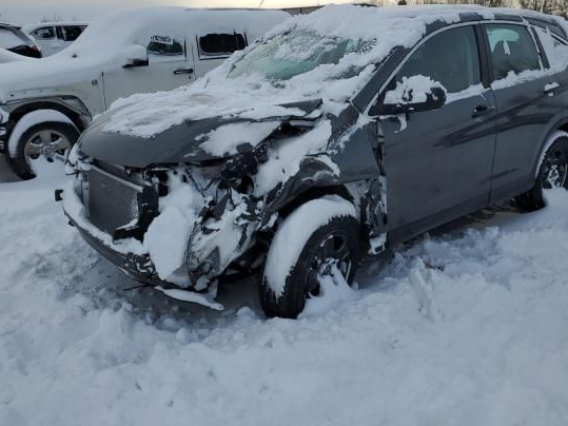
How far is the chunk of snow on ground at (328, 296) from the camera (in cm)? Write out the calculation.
Edges: (297, 317), (358, 290)
Real span ≈ 39.3 cm
Apparent span = √((358 - 297)² + (317 - 290)²) = 67 px
Focal length ≈ 530 px
Distance = focal length × real span / apparent span = 530 × 39.3 / 67 = 310.9 cm
